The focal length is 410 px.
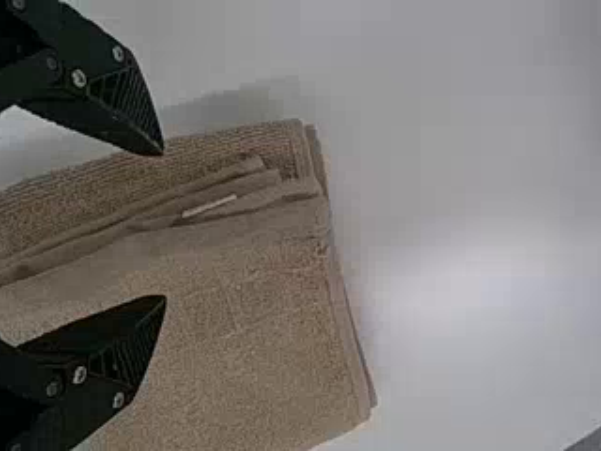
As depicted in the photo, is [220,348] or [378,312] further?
[378,312]

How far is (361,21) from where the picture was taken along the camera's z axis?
23.5 centimetres

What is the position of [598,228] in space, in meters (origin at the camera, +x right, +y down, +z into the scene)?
(0.257, 0.002, 0.341)

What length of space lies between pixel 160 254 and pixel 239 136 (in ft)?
0.238

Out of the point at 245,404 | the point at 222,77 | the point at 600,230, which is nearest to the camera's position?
the point at 222,77

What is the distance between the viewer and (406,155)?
10.54 inches

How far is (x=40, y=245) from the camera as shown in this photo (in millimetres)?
196

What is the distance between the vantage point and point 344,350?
0.257 metres

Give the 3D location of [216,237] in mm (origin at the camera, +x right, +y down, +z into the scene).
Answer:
(-43, 6, 213)

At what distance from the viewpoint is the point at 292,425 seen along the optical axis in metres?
0.259

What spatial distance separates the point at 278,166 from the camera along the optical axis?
220 millimetres

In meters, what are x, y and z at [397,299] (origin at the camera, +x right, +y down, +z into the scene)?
(0.071, 0.055, 0.298)

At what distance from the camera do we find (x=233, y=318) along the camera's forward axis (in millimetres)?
236

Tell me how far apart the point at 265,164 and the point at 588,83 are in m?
0.257

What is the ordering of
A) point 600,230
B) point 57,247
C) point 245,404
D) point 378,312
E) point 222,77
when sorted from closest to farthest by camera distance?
point 57,247
point 222,77
point 245,404
point 378,312
point 600,230

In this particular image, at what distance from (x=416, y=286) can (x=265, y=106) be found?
0.169m

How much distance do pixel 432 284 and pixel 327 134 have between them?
0.142 metres

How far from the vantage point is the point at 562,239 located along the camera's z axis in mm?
332

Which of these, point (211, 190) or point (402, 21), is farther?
point (402, 21)

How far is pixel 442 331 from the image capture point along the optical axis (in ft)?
1.050

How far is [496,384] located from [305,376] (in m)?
0.205

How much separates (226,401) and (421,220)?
0.572 feet

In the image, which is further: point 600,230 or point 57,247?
point 600,230
